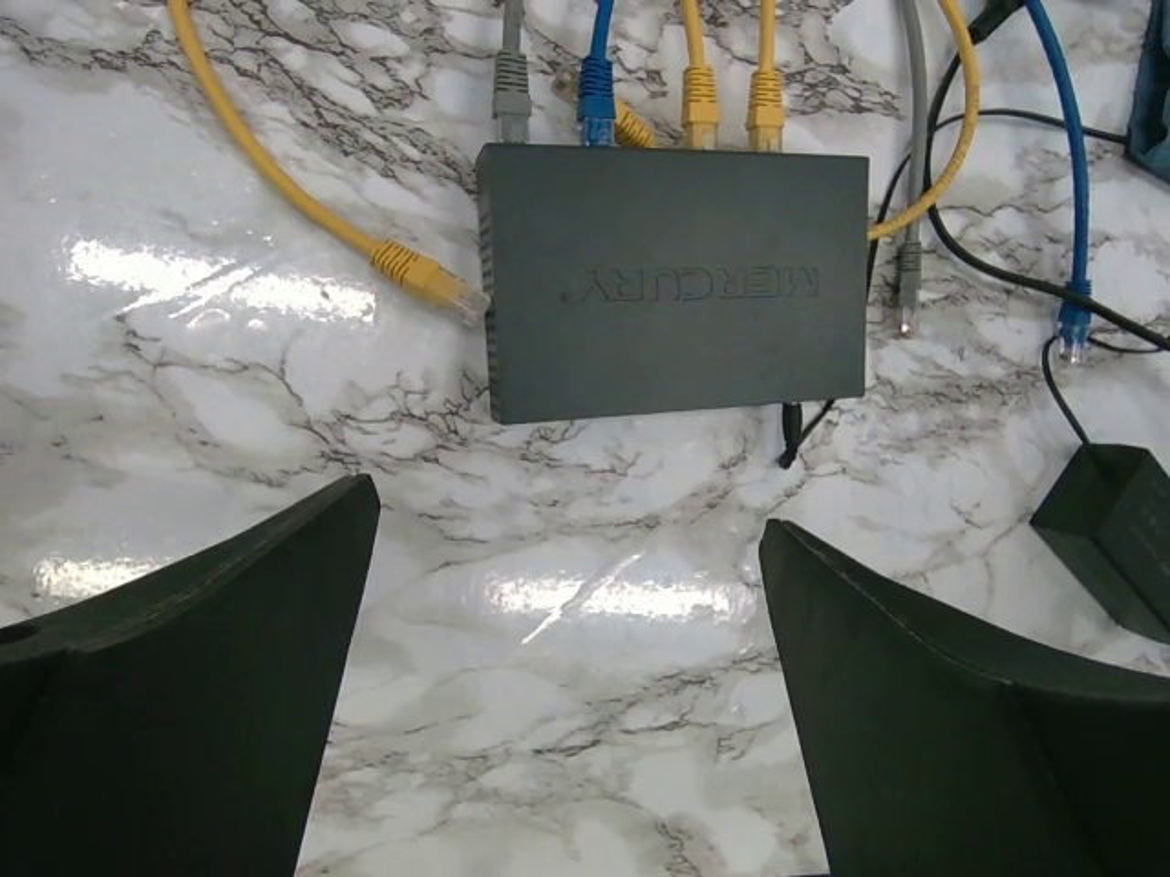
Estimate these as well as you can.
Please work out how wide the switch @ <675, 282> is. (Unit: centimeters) Approx. 9.8 cm
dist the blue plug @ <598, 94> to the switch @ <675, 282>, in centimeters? Approx. 7.5 cm
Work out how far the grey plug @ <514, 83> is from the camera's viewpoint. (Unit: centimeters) Approx. 25.5 cm
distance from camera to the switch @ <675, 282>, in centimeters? Approx. 27.5 cm
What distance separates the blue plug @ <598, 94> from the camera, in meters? Approx. 0.264 m
